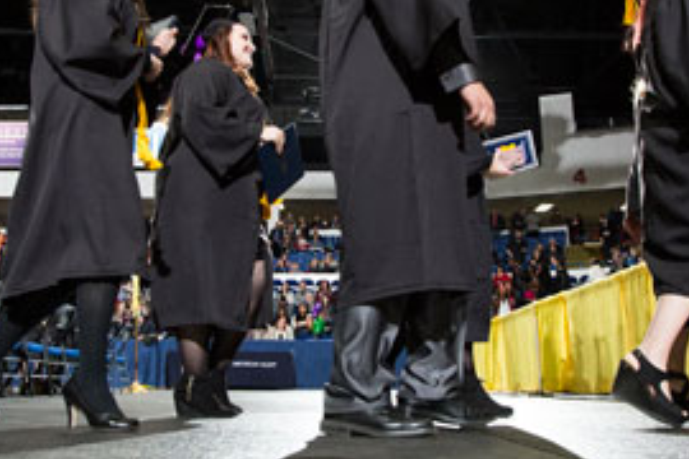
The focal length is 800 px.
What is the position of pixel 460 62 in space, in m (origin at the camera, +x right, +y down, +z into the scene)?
(0.31, -0.44, 2.10)

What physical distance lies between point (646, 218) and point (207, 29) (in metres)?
2.06

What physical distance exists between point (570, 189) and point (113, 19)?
15.4 meters

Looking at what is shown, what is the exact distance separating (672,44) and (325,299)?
1361 centimetres

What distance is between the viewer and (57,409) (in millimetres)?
4067

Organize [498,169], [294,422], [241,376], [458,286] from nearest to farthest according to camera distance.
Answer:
[458,286] → [294,422] → [498,169] → [241,376]

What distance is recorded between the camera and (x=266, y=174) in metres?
3.66

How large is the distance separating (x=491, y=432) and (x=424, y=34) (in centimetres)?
113

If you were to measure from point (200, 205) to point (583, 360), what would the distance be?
13.5ft

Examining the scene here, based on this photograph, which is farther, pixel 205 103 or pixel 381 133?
pixel 205 103

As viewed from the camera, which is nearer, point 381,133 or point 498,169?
point 381,133

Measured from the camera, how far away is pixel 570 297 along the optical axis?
661 cm

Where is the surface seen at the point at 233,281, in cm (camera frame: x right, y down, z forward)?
(-45, 21, 325)

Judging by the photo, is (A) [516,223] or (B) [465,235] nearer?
(B) [465,235]

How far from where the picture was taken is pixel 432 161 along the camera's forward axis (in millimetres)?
2170

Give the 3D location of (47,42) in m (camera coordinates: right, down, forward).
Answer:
(-0.93, -0.59, 2.48)

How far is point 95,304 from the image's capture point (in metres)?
2.38

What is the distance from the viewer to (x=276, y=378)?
10684 millimetres

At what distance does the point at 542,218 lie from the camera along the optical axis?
20.0m

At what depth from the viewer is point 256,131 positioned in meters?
3.28

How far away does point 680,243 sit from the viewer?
2.62m

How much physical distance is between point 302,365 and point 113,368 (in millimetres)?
2678

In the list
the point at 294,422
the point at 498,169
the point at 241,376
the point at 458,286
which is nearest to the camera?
the point at 458,286
